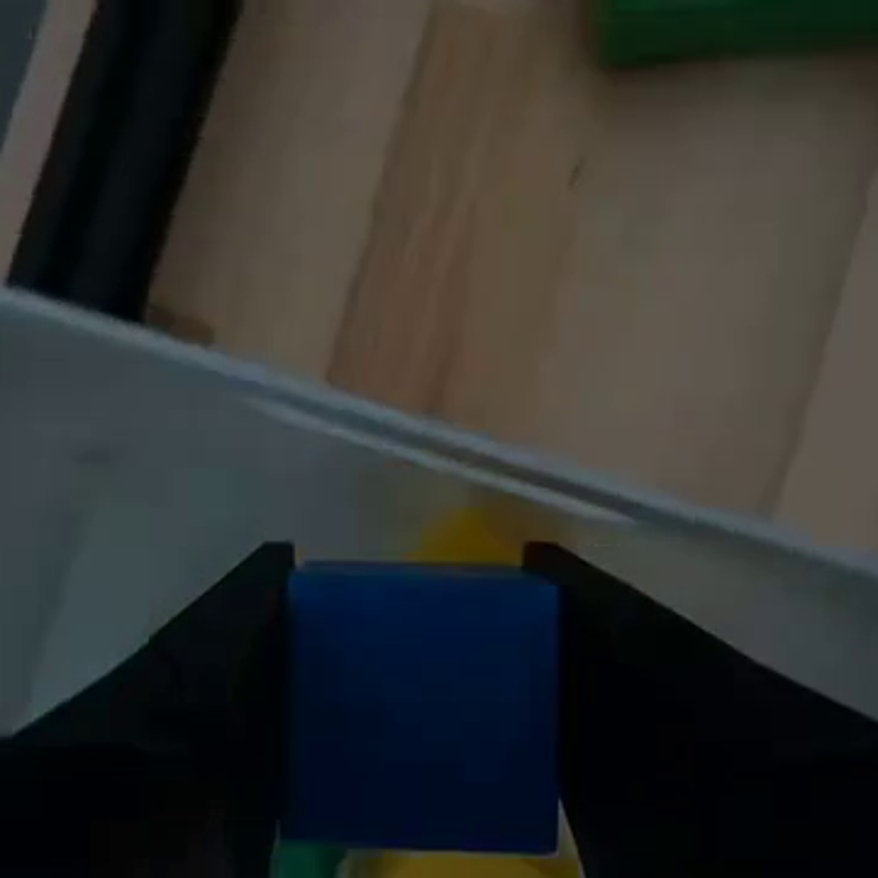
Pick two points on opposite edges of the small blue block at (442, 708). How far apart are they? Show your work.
Physical size ~ 2.8 cm
Endpoints: (287, 704), (556, 712)
Apparent size = sqrt((556 - 287)**2 + (712 - 704)**2) = 269 px
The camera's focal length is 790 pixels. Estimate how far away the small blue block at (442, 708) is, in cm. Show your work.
Depth = focal length * physical size / apparent size = 790 * 2.8 / 269 = 8.2 cm
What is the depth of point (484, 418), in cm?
15.5
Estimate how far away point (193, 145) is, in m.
0.16
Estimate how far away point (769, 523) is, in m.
0.15
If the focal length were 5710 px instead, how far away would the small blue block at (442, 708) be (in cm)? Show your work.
Depth = focal length * physical size / apparent size = 5710 * 2.8 / 269 = 59.4 cm
